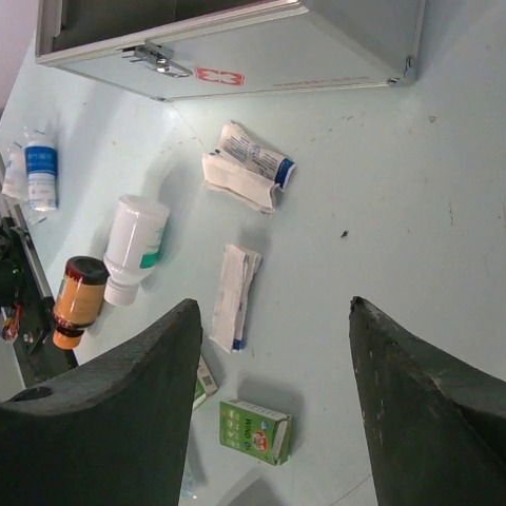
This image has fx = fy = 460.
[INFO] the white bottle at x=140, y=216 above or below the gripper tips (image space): above
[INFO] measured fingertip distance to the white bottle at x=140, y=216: 10.8 inches
